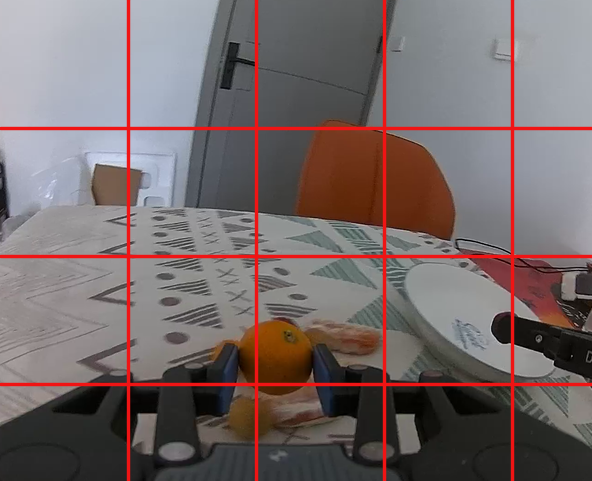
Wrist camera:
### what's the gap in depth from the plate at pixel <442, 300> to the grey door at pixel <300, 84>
The gap is 118.6 cm.

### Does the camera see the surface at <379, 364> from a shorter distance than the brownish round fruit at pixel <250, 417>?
no

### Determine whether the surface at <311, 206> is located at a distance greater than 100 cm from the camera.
no

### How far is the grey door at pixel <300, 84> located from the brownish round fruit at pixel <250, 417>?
I get 164.1 cm.

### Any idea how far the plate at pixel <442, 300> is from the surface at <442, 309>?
That's roughly 1.5 cm.

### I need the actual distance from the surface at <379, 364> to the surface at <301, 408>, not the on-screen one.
Somewhere around 9.8 cm.

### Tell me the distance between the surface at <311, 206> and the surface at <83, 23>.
The distance is about 139.2 cm.

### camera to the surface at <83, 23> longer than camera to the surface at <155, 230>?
yes

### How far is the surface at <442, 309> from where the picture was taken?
About 36.6 cm.

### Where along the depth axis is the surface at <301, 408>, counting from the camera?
It's about 19.6 cm away.

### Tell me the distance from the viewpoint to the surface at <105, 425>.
5.8 cm or so.

